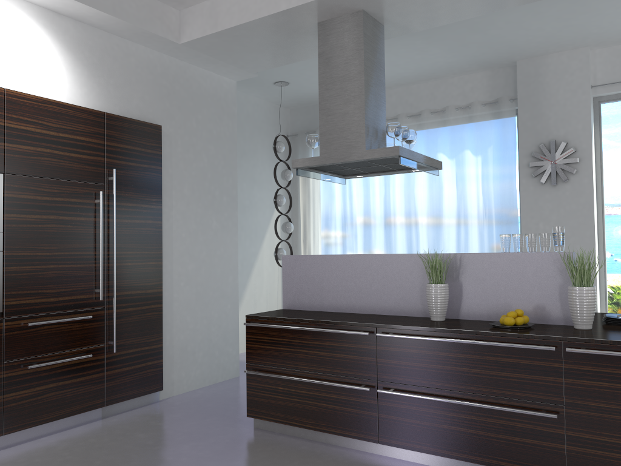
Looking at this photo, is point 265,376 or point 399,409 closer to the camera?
point 399,409

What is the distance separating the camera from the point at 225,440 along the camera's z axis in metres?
3.80

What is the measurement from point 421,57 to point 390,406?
4.16 m

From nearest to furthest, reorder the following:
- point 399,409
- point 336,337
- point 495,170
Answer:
1. point 399,409
2. point 336,337
3. point 495,170

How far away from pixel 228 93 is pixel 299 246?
9.39 ft

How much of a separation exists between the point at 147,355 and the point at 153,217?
1.21 metres

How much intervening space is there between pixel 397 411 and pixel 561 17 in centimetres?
402

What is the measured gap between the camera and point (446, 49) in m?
5.85

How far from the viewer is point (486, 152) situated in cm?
649

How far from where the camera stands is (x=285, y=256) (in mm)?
4460

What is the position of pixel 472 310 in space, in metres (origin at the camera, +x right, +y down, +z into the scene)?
(1.08, 0.52, 3.59)

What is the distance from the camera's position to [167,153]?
5041 mm

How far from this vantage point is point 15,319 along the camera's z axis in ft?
12.4

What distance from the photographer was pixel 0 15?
381cm

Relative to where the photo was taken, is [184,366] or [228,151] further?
[228,151]

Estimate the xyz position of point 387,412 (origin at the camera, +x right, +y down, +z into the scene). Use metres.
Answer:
(0.49, 1.14, 3.41)

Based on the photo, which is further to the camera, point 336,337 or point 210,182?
point 210,182

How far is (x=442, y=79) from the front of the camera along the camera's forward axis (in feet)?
22.6

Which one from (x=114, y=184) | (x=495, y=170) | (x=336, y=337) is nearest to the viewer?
(x=336, y=337)

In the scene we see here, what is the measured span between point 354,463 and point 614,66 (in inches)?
199

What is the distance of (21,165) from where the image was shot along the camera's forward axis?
3834mm

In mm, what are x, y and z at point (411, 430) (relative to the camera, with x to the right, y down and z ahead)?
(622, 1217, 3315)

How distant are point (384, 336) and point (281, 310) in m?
1.21
